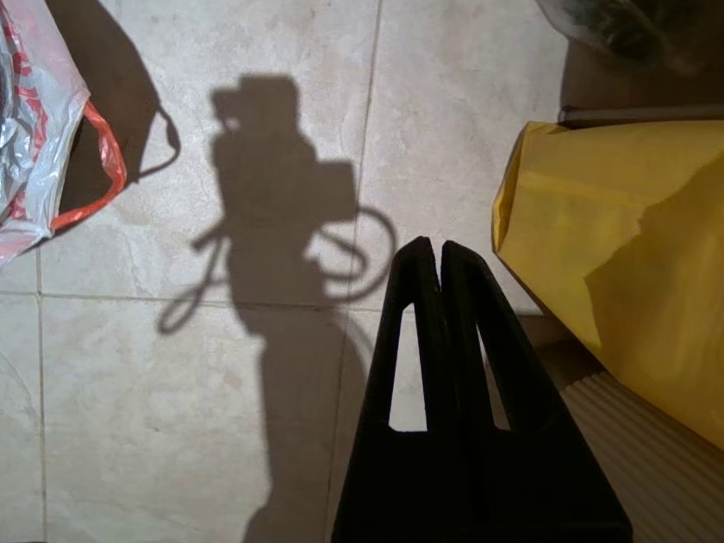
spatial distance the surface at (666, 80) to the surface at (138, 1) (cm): 54
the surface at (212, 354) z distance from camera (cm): 60
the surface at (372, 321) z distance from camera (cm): 63
